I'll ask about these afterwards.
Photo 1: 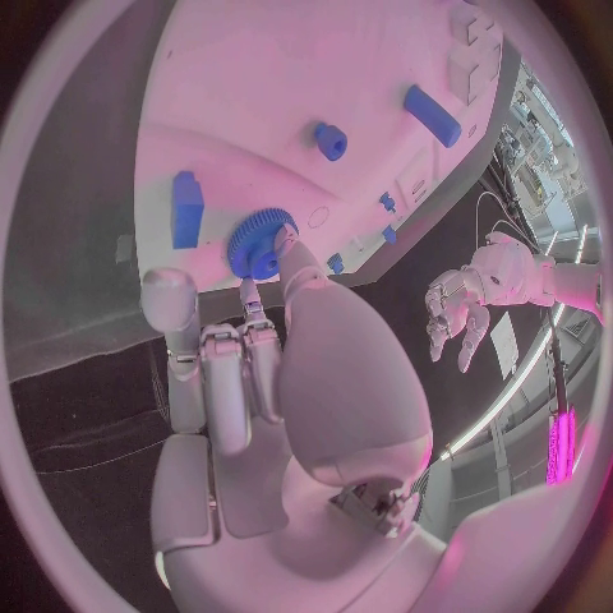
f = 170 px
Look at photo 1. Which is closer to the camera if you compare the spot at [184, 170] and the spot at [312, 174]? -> The spot at [184, 170].
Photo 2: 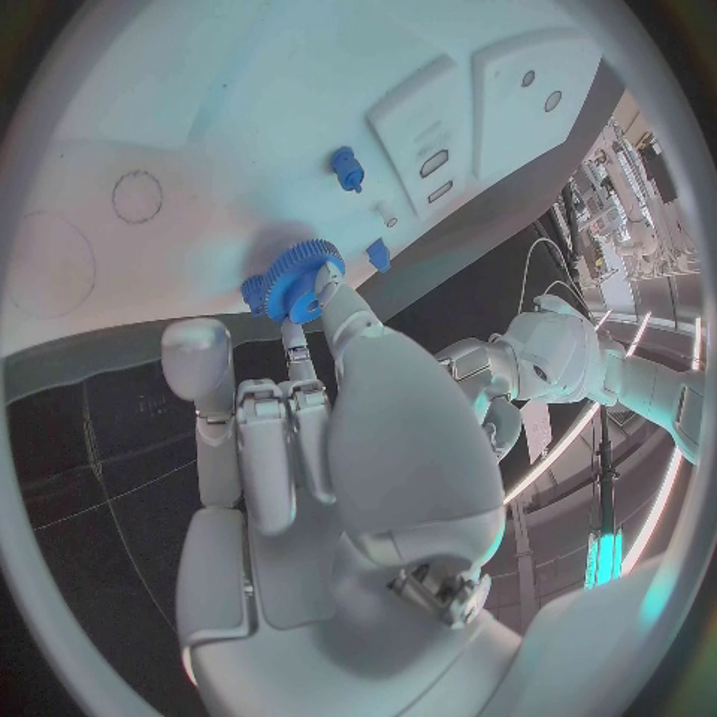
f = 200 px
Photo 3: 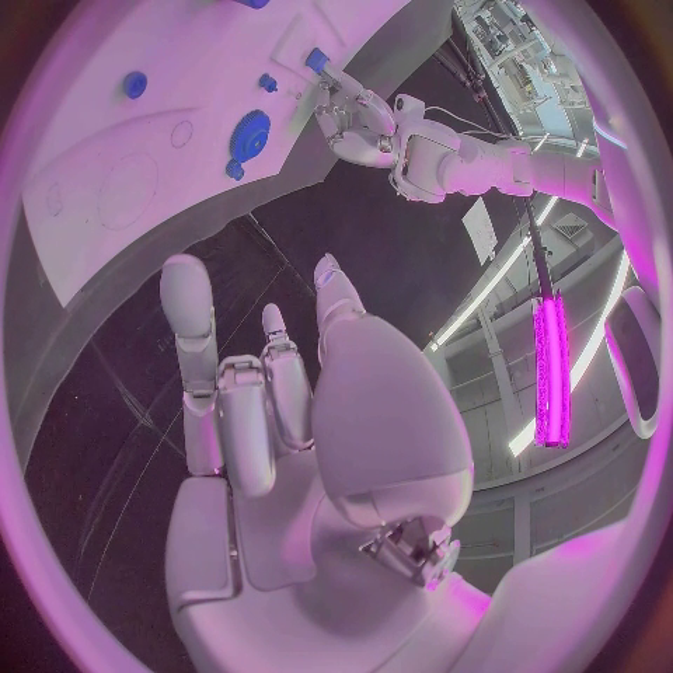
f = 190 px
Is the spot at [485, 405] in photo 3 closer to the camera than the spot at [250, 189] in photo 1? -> Nope.
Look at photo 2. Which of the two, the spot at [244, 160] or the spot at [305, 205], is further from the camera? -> The spot at [305, 205].
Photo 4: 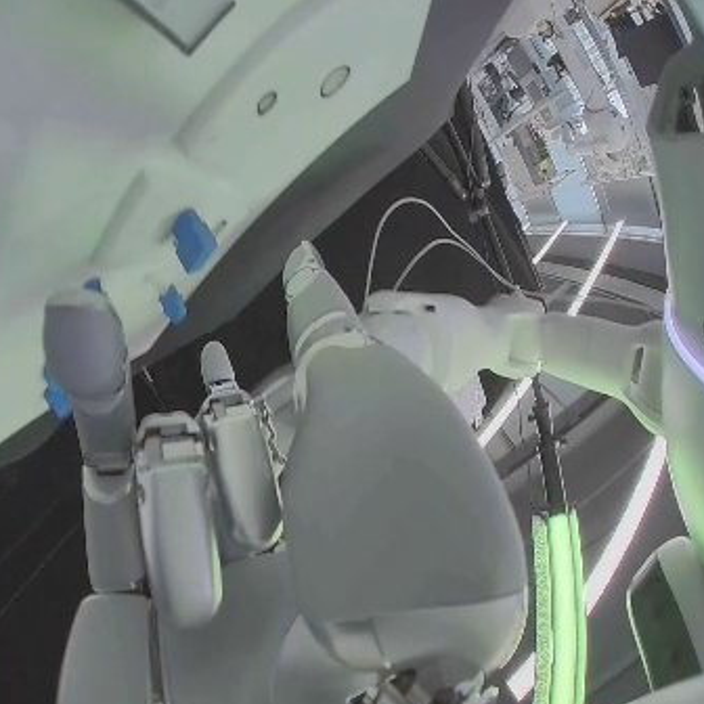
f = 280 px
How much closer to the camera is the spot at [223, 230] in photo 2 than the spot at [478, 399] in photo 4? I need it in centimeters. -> 126.0 cm.
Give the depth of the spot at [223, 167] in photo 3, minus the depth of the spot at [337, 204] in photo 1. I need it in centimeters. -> 3.6 cm.
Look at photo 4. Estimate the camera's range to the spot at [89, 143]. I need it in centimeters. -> 6.1 cm.
